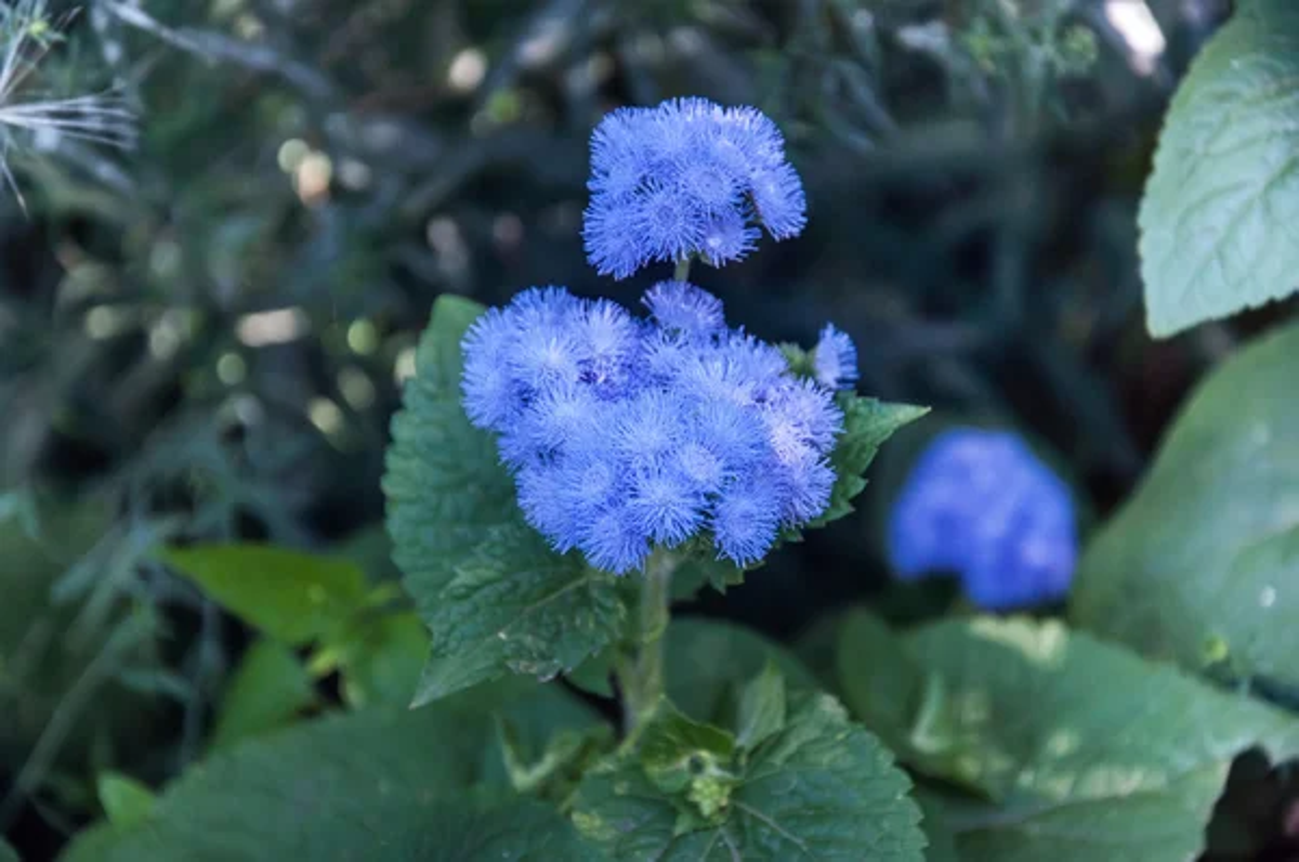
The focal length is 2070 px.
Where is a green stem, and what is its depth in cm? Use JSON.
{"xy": [650, 644], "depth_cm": 33.3}
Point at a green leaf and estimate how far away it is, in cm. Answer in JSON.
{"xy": [479, 540], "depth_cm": 33.1}
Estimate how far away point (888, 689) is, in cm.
39.9
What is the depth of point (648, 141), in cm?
29.0
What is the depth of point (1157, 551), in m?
0.422
